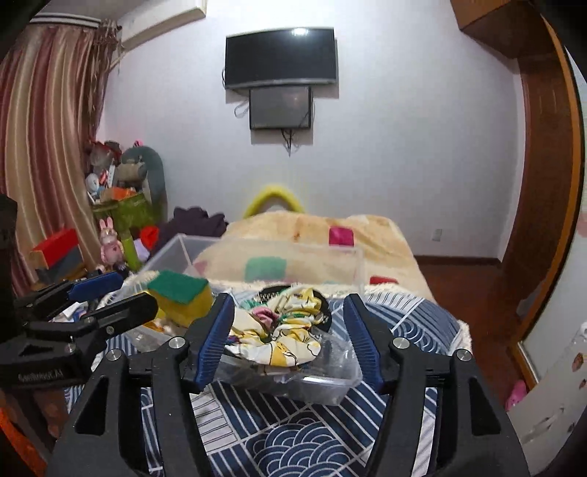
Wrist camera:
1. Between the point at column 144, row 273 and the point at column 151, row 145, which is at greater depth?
The point at column 151, row 145, by depth.
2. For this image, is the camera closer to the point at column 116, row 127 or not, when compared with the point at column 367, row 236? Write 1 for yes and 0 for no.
0
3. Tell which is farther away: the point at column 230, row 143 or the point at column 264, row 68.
The point at column 230, row 143 is farther.
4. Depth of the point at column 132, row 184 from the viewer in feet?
Roughly 4.6 ft from the viewpoint.
